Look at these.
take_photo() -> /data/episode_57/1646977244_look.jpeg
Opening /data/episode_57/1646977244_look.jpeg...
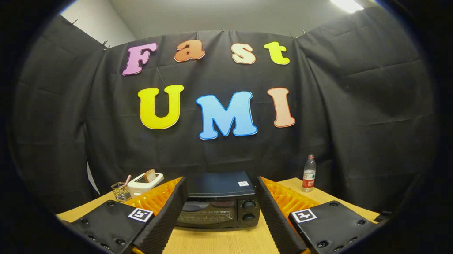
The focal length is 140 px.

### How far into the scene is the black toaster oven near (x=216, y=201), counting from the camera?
The estimated depth of the black toaster oven near (x=216, y=201) from the camera is 13.2 inches.

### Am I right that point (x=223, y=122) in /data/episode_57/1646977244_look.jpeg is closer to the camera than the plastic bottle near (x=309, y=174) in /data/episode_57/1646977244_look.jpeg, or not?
Nope

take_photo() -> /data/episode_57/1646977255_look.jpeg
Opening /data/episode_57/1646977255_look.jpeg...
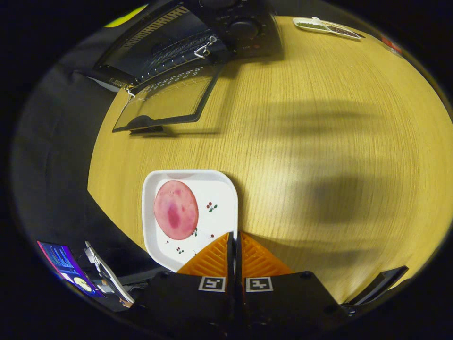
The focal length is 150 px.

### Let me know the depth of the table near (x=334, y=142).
The table near (x=334, y=142) sits 4.4 inches from the camera.

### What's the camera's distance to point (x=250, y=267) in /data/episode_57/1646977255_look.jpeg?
Looking through the camera, point (x=250, y=267) in /data/episode_57/1646977255_look.jpeg is about 3.1 inches away.

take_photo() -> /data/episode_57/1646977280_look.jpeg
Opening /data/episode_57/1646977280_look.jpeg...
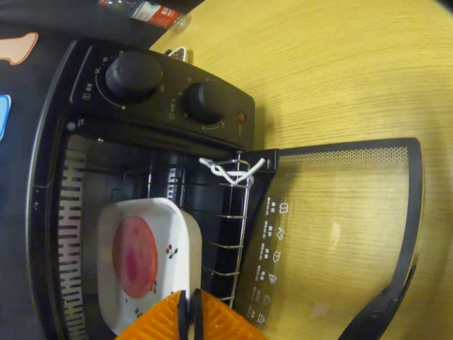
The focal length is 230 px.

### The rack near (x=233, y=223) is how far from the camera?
The camera's distance to the rack near (x=233, y=223) comes out to 7.0 inches.

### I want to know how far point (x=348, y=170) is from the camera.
In this image, the depth of point (x=348, y=170) is roughly 6.2 inches.

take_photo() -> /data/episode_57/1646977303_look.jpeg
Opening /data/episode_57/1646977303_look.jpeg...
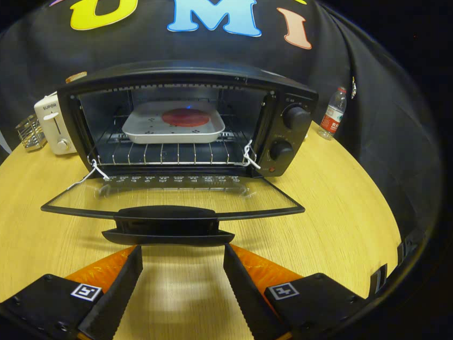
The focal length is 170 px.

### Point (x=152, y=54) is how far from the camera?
The image puts point (x=152, y=54) at a depth of 17.1 inches.

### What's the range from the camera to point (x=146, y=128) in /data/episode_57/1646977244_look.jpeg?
The camera's distance to point (x=146, y=128) in /data/episode_57/1646977244_look.jpeg comes out to 30.6 inches.

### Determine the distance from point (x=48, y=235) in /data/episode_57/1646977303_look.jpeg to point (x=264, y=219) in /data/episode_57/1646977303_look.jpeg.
From point (x=48, y=235) in /data/episode_57/1646977303_look.jpeg to point (x=264, y=219) in /data/episode_57/1646977303_look.jpeg it is 11.5 inches.

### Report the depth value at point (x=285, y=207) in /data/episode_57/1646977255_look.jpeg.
In camera coordinates, point (x=285, y=207) in /data/episode_57/1646977255_look.jpeg has a depth of 4.9 inches.

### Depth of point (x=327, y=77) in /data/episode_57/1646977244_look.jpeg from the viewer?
The z-distance from the camera to point (x=327, y=77) in /data/episode_57/1646977244_look.jpeg is 30.2 inches.

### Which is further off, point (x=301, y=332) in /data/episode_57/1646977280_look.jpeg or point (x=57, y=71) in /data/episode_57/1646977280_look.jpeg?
Between point (x=301, y=332) in /data/episode_57/1646977280_look.jpeg and point (x=57, y=71) in /data/episode_57/1646977280_look.jpeg, the more distant from the lens is point (x=301, y=332) in /data/episode_57/1646977280_look.jpeg.

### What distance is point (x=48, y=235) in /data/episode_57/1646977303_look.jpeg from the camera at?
Point (x=48, y=235) in /data/episode_57/1646977303_look.jpeg has a depth from the camera of 4.3 inches.

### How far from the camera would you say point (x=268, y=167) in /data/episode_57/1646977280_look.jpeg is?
The camera sees point (x=268, y=167) in /data/episode_57/1646977280_look.jpeg at a depth of 6.7 inches.

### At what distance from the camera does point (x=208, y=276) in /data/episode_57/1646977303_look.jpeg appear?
From the lens, point (x=208, y=276) in /data/episode_57/1646977303_look.jpeg is about 5.7 inches away.

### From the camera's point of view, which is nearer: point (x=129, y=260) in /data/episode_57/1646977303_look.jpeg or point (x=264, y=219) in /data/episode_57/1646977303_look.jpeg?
Between point (x=129, y=260) in /data/episode_57/1646977303_look.jpeg and point (x=264, y=219) in /data/episode_57/1646977303_look.jpeg, the one that comes first in depth is point (x=129, y=260) in /data/episode_57/1646977303_look.jpeg.

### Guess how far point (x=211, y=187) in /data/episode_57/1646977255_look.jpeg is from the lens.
From the lens, point (x=211, y=187) in /data/episode_57/1646977255_look.jpeg is about 6.3 inches away.

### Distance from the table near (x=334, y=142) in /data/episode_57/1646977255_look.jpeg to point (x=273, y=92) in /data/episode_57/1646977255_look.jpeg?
The Euclidean distance from point (x=273, y=92) in /data/episode_57/1646977255_look.jpeg to the table near (x=334, y=142) in /data/episode_57/1646977255_look.jpeg measures 3.7 inches.

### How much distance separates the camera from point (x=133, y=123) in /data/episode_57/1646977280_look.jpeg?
The distance from the camera to point (x=133, y=123) in /data/episode_57/1646977280_look.jpeg is 5.5 inches.

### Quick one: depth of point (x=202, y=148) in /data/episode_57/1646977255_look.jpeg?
The distance between the lens and point (x=202, y=148) in /data/episode_57/1646977255_look.jpeg is 7.0 inches.

